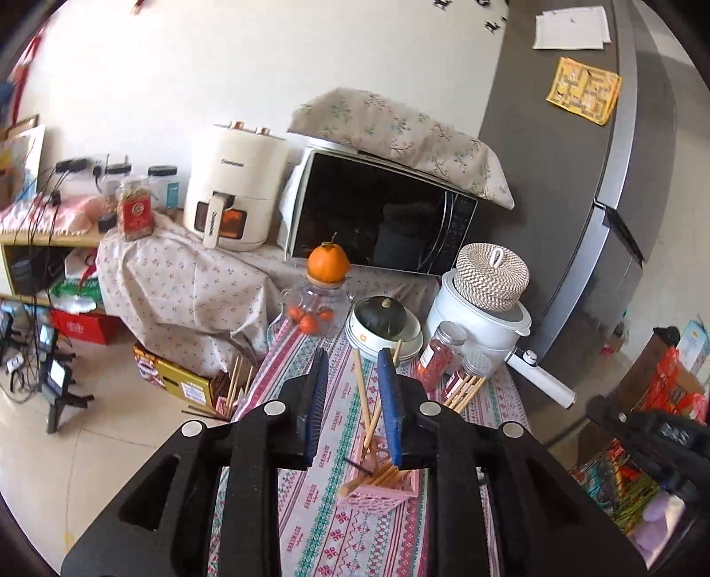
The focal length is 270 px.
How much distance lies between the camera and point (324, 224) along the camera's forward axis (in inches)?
23.36

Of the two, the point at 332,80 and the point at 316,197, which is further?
the point at 332,80

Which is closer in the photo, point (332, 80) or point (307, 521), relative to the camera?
point (307, 521)

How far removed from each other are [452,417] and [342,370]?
1.550 ft

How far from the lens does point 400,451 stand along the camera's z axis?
0.067 meters

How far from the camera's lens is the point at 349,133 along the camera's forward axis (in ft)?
1.523

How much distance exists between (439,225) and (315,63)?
64.0cm

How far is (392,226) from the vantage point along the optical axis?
0.647 m

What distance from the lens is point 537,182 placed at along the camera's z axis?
2.104ft

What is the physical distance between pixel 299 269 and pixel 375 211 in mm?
230

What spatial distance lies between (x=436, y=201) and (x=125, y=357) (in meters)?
1.071

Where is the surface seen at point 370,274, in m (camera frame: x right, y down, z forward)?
(0.040, -0.042, 0.720)

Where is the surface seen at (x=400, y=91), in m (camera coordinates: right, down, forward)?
(0.155, -0.671, 0.738)

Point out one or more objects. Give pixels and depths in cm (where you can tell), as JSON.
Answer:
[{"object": "dark green squash", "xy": [381, 313], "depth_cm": 55.6}, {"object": "cream air fryer", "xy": [233, 187], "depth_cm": 54.3}, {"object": "glass jar", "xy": [316, 306]}]

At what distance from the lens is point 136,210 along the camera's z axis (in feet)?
1.585

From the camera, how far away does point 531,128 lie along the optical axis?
631 millimetres

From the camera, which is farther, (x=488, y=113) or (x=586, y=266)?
(x=488, y=113)

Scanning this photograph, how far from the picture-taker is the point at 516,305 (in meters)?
0.579
